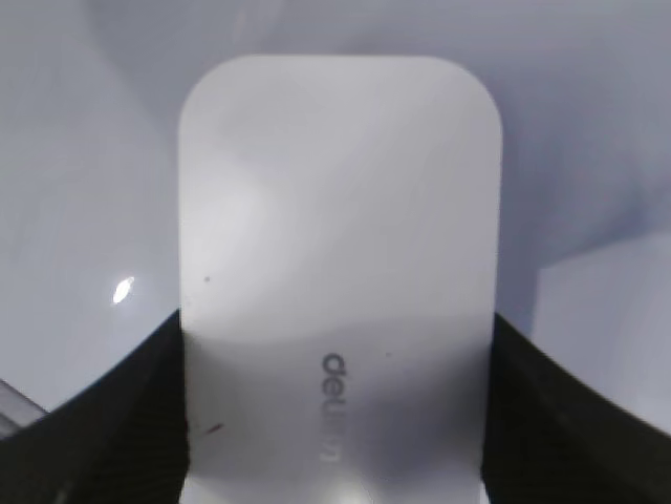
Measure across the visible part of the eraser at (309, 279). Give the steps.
Physical size ≈ 5.9 cm
Edges: (180, 279), (495, 279)
Size in the image = 495 - 180 = 315 px
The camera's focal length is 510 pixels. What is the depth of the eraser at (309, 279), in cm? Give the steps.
Distance = focal length * physical size / size in the image = 510 * 5.9 / 315 = 9.6 cm
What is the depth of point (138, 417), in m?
0.077
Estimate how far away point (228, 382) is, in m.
0.098
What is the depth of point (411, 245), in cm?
9.5
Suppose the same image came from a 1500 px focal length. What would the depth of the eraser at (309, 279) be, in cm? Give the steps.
Distance = focal length * physical size / size in the image = 1500 * 5.9 / 315 = 28.1 cm
